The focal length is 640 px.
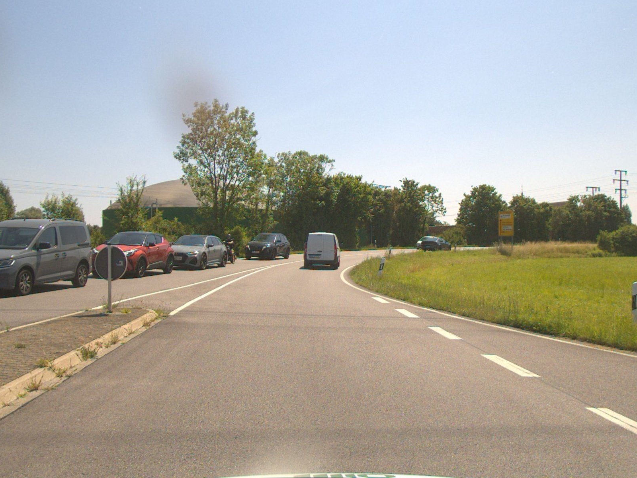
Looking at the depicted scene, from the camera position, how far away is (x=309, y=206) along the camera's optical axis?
59476 millimetres

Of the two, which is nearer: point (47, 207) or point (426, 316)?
point (426, 316)

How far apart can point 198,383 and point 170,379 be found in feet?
1.20

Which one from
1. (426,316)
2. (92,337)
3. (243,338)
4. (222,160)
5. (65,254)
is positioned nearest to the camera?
(92,337)

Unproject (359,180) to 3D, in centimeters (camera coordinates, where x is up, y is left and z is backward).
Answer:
(595, -435, -6832)

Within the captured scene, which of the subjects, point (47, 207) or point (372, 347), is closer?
point (372, 347)

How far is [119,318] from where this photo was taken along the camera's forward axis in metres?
11.1

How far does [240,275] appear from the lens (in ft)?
82.9

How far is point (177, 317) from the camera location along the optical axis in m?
12.1

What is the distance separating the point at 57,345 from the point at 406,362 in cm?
450

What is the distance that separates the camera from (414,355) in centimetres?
880

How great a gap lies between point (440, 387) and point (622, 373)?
8.87 feet

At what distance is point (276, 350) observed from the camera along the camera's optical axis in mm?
9029

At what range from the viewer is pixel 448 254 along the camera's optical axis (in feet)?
197

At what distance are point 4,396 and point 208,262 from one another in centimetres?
2304

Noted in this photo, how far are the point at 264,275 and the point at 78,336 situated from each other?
17151 mm

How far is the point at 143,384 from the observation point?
6.64 metres

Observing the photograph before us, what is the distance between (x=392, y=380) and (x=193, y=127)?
40944 mm

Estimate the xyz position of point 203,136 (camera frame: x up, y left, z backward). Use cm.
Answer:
(649, 765, -4273)

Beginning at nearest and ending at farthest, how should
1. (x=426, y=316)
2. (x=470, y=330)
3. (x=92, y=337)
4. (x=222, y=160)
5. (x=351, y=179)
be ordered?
(x=92, y=337), (x=470, y=330), (x=426, y=316), (x=222, y=160), (x=351, y=179)

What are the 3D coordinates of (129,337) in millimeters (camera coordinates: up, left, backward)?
(-1417, 2868, -9705)

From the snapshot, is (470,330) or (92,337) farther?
(470,330)

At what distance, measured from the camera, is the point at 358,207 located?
68.3 m
